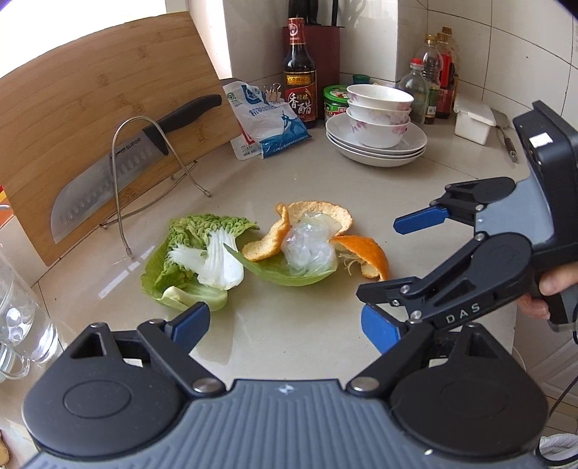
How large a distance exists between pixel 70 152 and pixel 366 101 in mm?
408

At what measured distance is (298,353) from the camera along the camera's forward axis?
0.22 meters

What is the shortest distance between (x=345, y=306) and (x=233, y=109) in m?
0.37

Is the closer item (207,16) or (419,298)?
(419,298)

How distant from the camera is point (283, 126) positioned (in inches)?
17.63

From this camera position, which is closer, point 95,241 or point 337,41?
point 95,241

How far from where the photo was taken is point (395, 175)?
0.40 meters

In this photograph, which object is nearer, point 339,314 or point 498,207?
point 498,207

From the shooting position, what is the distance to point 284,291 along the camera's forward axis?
262mm

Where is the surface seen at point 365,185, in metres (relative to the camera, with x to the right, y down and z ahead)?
(0.117, -0.085, 0.385)

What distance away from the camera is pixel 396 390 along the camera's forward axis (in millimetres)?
53

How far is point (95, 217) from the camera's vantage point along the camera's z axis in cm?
26.4

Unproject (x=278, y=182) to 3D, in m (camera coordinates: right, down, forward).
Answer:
(-0.012, -0.091, 0.400)

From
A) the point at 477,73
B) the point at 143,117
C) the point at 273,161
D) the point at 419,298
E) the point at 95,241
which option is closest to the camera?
the point at 419,298

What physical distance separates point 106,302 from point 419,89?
65.1 centimetres

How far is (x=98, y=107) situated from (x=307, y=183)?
12.38 inches

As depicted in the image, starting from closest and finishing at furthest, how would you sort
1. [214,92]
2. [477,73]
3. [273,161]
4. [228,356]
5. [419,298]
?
[419,298]
[228,356]
[214,92]
[273,161]
[477,73]

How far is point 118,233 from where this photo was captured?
342mm

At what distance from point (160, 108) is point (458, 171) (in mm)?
505

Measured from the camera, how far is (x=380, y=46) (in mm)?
458

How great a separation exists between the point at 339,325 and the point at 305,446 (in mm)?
202

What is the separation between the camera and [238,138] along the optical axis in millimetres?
453

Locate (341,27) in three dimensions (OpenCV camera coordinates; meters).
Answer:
(0.129, -0.502, 0.472)
